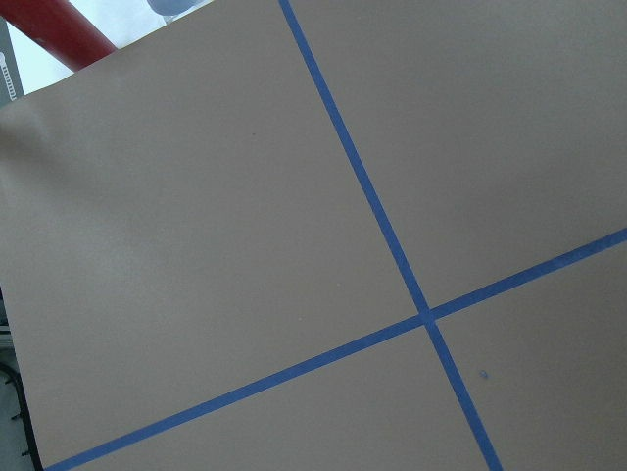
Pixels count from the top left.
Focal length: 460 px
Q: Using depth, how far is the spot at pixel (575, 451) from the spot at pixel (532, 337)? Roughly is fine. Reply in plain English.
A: Straight-line distance, the spot at pixel (575, 451) to the spot at pixel (532, 337): 9 centimetres.
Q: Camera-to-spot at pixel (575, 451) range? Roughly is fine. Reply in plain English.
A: The spot at pixel (575, 451) is at a depth of 36 centimetres.
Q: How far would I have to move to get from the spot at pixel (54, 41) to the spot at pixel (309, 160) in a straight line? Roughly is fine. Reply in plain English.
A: In the real scene, the spot at pixel (54, 41) and the spot at pixel (309, 160) are separated by 33 centimetres, point to point.
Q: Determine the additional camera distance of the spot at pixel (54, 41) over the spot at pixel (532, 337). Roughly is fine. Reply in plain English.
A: The extra depth of the spot at pixel (54, 41) over the spot at pixel (532, 337) is 13 centimetres.
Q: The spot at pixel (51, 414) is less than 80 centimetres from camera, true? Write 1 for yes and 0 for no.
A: 1
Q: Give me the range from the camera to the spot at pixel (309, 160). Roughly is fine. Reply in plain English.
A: The distance from the camera to the spot at pixel (309, 160) is 44 centimetres.
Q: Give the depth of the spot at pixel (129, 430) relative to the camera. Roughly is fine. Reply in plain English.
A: The camera is separated from the spot at pixel (129, 430) by 43 centimetres.
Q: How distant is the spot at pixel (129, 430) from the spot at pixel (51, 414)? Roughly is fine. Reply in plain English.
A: The 3D distance between the spot at pixel (51, 414) and the spot at pixel (129, 430) comes to 9 centimetres.
